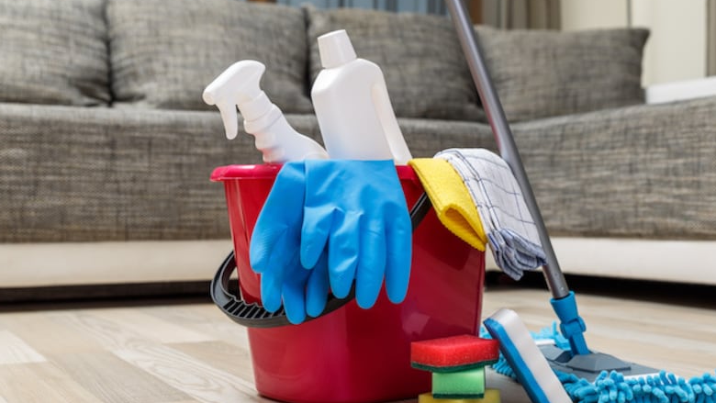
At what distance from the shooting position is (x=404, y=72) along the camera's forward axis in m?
2.65

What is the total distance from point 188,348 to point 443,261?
0.58m

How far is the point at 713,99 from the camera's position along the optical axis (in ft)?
5.87

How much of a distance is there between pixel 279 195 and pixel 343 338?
0.59 feet

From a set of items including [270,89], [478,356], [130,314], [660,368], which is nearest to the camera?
[478,356]

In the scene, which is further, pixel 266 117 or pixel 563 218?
pixel 563 218

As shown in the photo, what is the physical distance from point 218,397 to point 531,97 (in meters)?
1.89

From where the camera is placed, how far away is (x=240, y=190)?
0.98 metres

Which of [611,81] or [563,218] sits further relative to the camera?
[611,81]

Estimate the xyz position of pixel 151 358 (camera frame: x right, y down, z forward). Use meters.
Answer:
(-0.29, 0.22, 1.31)

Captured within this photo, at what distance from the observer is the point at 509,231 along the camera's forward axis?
0.95m

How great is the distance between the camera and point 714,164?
1.77m

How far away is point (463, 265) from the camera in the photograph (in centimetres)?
100

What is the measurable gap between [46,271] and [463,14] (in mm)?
1198

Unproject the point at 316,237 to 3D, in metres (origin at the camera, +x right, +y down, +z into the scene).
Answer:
(-0.04, 0.03, 0.86)

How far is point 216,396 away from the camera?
1041 mm

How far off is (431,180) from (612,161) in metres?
1.18

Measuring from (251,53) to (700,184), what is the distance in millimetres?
1231

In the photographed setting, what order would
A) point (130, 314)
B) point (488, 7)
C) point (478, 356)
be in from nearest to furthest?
point (478, 356) → point (130, 314) → point (488, 7)

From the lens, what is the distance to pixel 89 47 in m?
2.38

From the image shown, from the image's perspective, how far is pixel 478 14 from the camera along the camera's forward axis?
3.59 meters

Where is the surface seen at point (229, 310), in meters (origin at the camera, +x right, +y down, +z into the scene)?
(-0.14, 0.12, 0.99)

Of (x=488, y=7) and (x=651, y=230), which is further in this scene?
(x=488, y=7)
